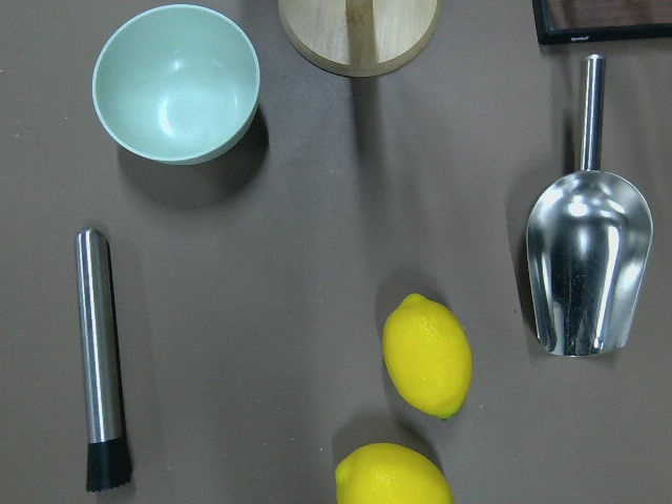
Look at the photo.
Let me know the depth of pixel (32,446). ~39.6 cm
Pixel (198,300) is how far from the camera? ~41.3 cm
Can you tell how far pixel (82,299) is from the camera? ~39.5 cm
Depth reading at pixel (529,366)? ~39.9 cm
